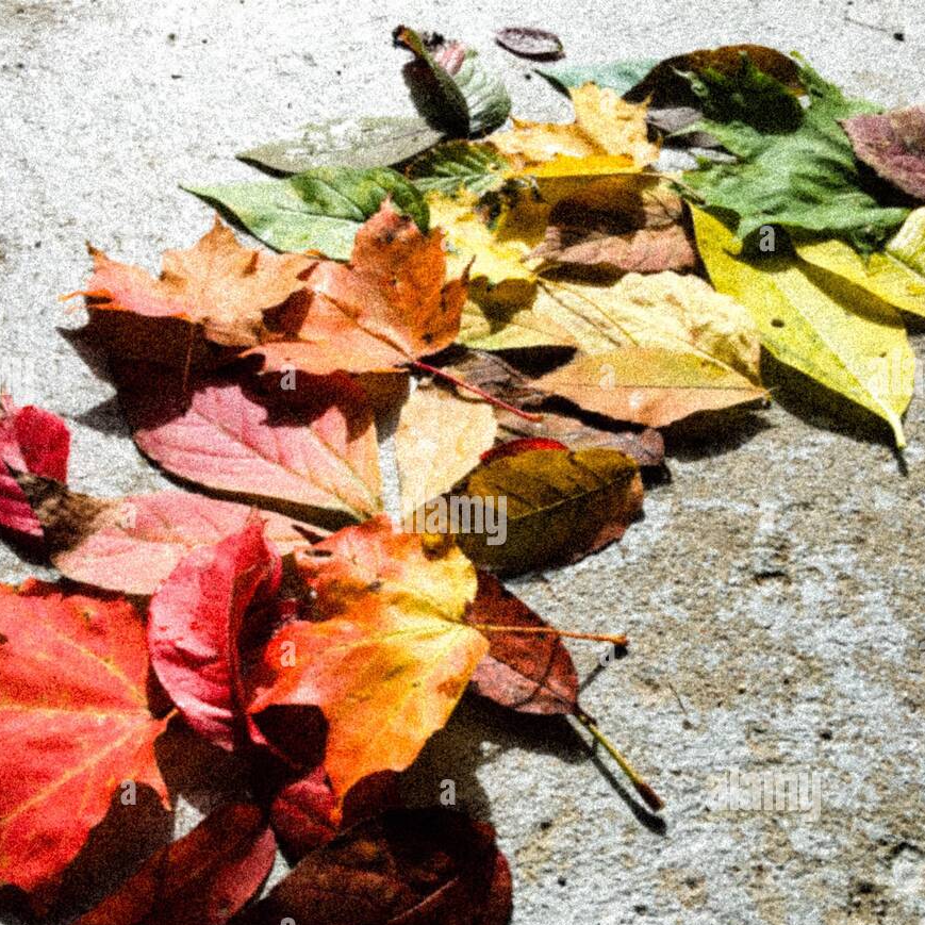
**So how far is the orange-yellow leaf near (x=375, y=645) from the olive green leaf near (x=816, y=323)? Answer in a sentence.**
The actual distance between the orange-yellow leaf near (x=375, y=645) and the olive green leaf near (x=816, y=323) is close to 189 mm.

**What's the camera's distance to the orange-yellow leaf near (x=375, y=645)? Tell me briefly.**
The orange-yellow leaf near (x=375, y=645) sits 459 mm from the camera.

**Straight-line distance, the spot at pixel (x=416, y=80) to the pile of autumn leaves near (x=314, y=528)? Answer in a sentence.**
In the real scene, the spot at pixel (x=416, y=80) and the pile of autumn leaves near (x=314, y=528) are separated by 205 mm, point to point.

